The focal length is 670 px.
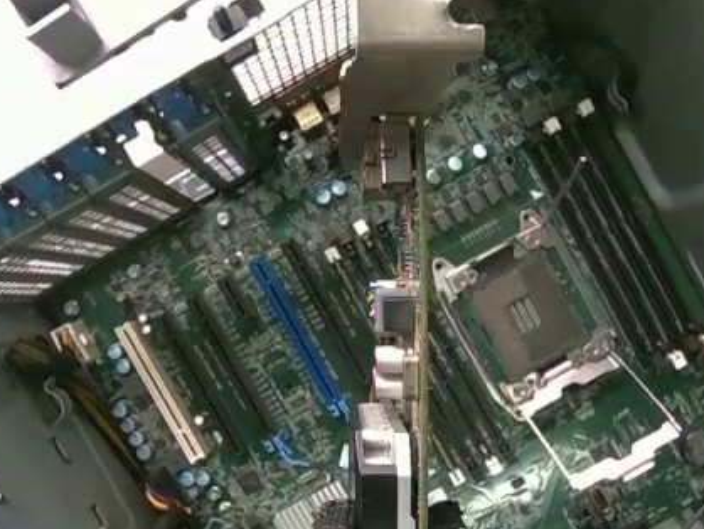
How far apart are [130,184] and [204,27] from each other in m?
0.083

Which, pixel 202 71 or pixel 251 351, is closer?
pixel 202 71

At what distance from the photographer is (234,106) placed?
314 mm

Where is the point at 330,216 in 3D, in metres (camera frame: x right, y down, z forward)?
(-0.012, -0.026, 0.375)

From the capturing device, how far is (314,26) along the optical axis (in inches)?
11.44

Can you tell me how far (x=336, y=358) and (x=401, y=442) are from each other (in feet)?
0.770

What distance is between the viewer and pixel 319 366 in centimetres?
36.0

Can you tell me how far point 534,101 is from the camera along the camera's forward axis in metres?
0.375

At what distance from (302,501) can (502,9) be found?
29.2 cm

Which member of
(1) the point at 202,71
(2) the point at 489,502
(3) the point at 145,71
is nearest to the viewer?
(3) the point at 145,71

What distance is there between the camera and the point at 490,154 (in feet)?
1.229

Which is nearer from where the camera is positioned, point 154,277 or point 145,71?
point 145,71

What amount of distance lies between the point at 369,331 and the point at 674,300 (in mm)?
171

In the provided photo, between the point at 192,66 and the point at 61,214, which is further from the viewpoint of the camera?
the point at 61,214

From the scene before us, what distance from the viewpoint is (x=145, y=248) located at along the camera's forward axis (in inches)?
14.79

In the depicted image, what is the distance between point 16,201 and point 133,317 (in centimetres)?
12.3

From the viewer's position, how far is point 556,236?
1.221ft

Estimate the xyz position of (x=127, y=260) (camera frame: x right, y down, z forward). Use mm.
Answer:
(-127, -2, 375)

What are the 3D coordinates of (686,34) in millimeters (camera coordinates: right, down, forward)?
(136, -93, 278)

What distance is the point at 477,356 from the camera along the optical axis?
1.206 ft

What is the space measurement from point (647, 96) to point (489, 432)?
0.628 ft

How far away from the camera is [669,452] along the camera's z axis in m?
0.366

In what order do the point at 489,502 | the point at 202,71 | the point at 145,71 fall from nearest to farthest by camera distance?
1. the point at 145,71
2. the point at 202,71
3. the point at 489,502
